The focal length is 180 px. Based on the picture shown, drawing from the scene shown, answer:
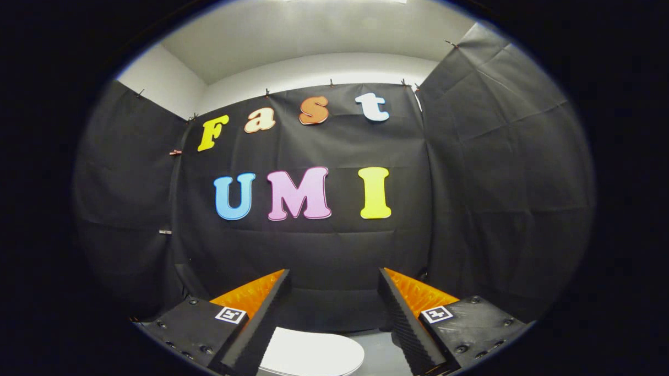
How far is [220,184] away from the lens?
103.4 cm

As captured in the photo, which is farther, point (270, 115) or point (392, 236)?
point (270, 115)

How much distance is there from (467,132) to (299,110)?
3.331 ft

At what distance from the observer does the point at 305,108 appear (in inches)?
42.64

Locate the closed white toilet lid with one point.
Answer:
(310, 354)

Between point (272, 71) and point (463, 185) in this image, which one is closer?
point (463, 185)

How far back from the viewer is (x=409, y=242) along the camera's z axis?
0.856m

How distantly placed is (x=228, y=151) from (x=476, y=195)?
148.0 cm

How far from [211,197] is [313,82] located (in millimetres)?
1258

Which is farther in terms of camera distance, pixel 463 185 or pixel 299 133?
pixel 299 133

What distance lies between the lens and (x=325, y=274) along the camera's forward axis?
0.891 meters

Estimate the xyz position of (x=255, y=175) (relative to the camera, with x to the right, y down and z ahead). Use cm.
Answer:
(-49.2, -9.0, 102.4)

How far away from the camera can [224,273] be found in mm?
954

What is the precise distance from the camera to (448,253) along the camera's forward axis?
69.6cm

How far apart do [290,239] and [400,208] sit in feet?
2.082

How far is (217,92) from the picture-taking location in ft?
4.260

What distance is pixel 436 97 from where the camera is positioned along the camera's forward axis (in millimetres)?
772

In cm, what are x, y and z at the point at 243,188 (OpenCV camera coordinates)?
(-57.7, -0.1, 101.6)
